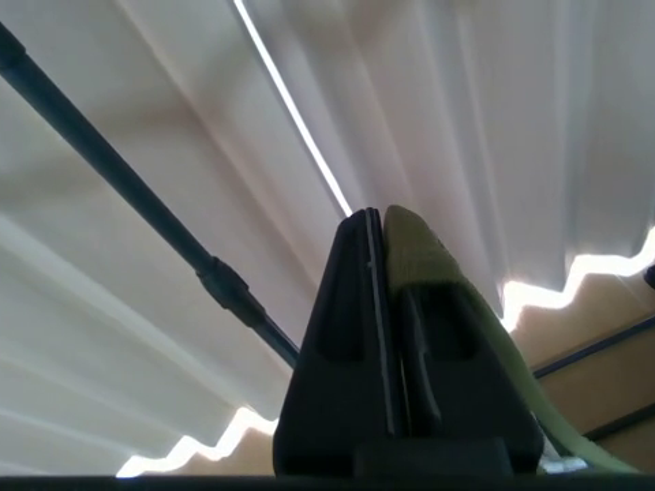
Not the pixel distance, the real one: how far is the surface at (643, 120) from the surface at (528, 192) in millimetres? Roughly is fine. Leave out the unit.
224
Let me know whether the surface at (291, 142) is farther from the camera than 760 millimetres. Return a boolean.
False
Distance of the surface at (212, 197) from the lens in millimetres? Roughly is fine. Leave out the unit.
670
